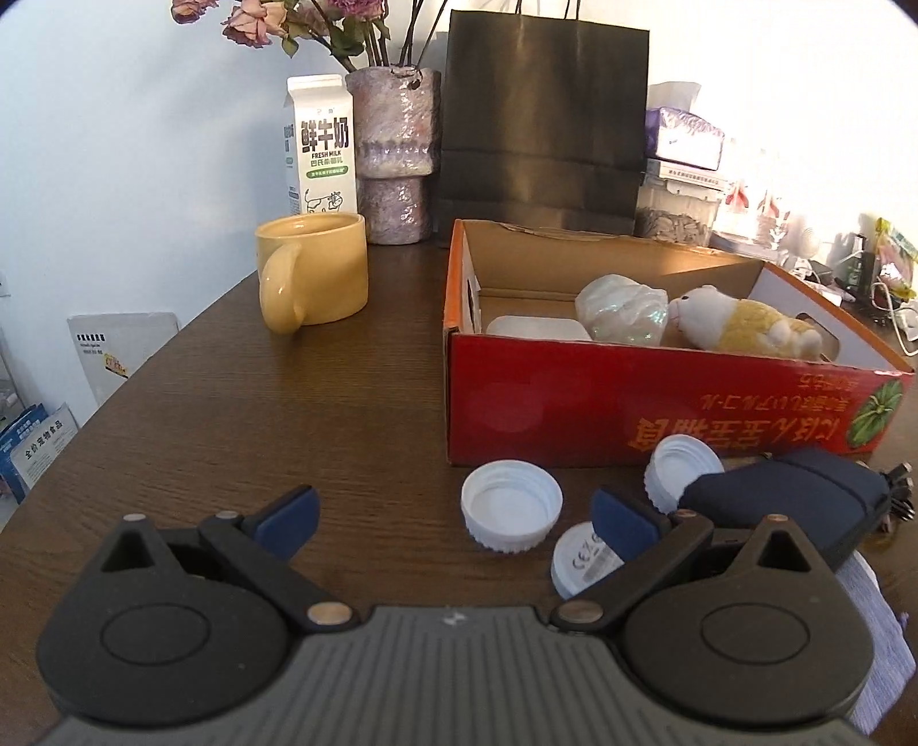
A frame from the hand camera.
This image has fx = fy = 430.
Operator: To move the yellow mug away from the middle of the image, do I slide it right or left?
Robot: Left
Operator: Horizontally in the camera view, the space between the yellow mug and the white cap at (512, 511) lies on which side of the white cap at (512, 511), left or right?
Robot: Left
Operator: Moving straight at a fixed speed, which of the yellow mug or the white cap at (512, 511) would take the camera more seconds to touch?
Robot: The yellow mug
Operator: Which one could be packed into the other's tight-fitting case, the yellow mug or the white cap at (512, 511)?
Robot: The white cap
Operator: If the gripper always grabs whichever remaining object is closest to the camera, would it grab the yellow mug later than the white cap at (512, 511)?
Robot: Yes
